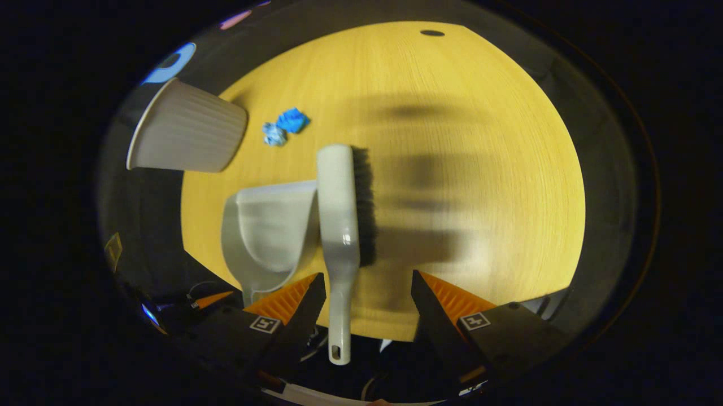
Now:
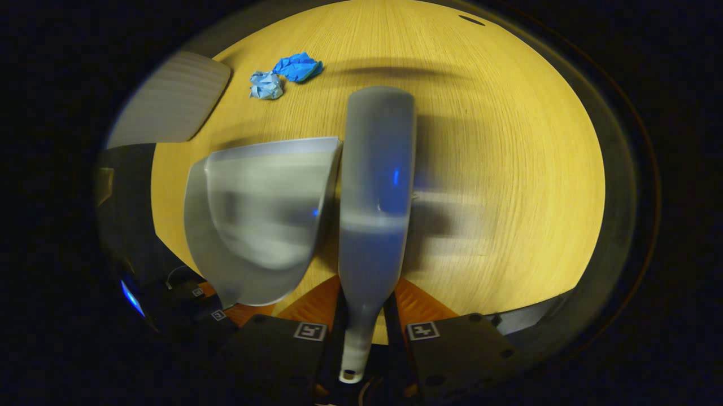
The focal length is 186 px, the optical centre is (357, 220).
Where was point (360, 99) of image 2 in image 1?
[319, 153]
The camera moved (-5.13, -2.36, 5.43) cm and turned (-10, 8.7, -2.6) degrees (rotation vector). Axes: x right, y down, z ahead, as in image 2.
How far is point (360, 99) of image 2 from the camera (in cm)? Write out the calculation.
Same point in image 1: (319, 153)
Lens distortion: too large to triangulate
Estimated depth ~ 7.4 cm
